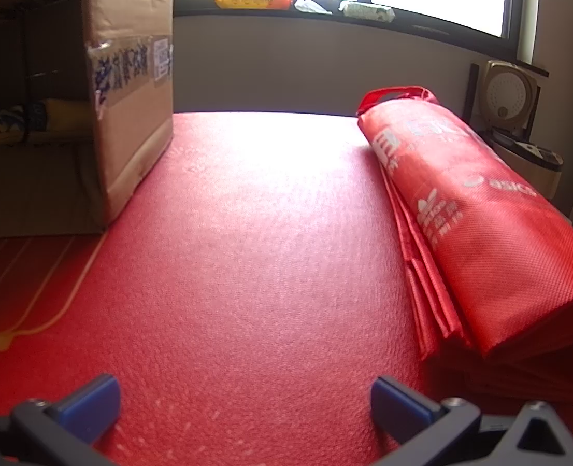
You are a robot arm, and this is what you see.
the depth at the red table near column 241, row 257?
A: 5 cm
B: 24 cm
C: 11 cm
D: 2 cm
B
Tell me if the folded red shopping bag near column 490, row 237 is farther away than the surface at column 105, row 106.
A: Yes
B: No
B
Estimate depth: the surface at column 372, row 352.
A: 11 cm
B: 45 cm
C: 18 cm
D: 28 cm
C
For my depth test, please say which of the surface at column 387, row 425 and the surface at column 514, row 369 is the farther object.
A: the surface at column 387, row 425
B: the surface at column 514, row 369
B
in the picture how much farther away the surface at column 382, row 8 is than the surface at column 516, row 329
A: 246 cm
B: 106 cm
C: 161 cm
B
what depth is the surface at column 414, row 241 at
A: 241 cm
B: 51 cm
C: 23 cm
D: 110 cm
C
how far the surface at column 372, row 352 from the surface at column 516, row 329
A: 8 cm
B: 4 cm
A
